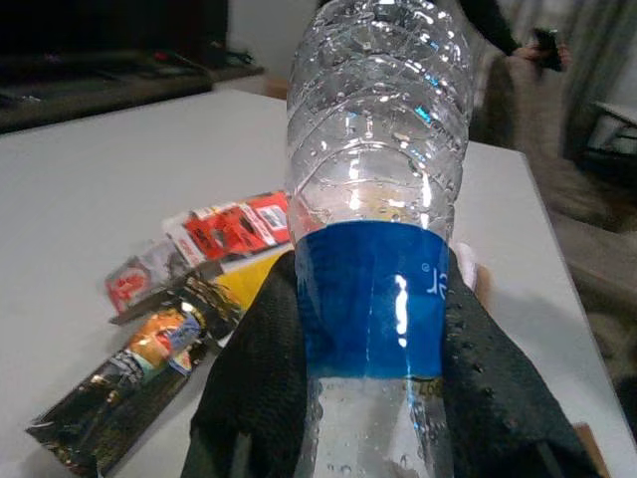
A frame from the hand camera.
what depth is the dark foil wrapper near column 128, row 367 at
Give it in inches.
7.5 in, roughly.
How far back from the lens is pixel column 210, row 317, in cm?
It's about 23.1 cm away.
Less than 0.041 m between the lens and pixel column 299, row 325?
no
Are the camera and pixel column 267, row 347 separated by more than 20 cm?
no
